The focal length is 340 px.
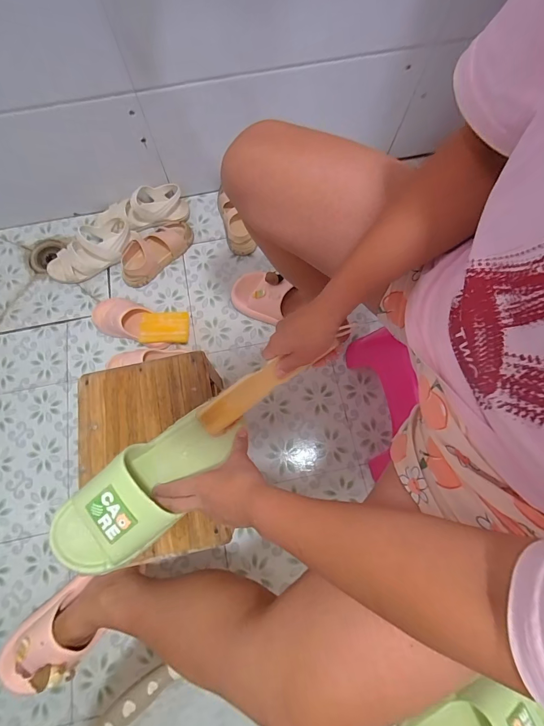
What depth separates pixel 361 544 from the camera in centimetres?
28.2

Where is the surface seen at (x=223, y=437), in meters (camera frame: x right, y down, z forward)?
(-0.071, 0.097, 0.483)

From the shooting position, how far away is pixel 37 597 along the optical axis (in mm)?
680

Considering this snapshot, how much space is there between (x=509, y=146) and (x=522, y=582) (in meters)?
0.287

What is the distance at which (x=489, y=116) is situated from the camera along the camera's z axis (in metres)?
0.231

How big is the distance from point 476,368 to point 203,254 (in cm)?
75.1

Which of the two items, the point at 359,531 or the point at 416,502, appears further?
the point at 416,502

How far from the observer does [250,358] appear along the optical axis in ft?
2.614

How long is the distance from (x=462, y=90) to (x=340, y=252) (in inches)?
7.78

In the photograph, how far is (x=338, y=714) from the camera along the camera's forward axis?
13.19 inches

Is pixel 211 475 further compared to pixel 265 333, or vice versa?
pixel 265 333

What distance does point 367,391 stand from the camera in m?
0.785

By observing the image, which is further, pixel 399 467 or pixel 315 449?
pixel 315 449

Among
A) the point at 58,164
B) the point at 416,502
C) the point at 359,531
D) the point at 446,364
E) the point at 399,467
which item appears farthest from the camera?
the point at 58,164

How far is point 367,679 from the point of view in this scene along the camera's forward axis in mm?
338

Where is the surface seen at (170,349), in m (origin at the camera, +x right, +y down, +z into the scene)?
(-0.238, -0.041, 0.775)

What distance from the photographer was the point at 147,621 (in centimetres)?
50.7

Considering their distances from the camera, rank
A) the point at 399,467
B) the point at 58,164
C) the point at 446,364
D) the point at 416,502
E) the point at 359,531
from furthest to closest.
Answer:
the point at 58,164 → the point at 399,467 → the point at 416,502 → the point at 446,364 → the point at 359,531

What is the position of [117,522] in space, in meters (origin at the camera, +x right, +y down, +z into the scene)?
(-0.180, 0.178, 0.406)

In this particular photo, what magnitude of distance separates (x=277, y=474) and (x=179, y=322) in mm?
392

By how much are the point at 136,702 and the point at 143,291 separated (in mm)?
734

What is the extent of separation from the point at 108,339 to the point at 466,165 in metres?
0.778

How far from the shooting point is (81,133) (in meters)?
0.667
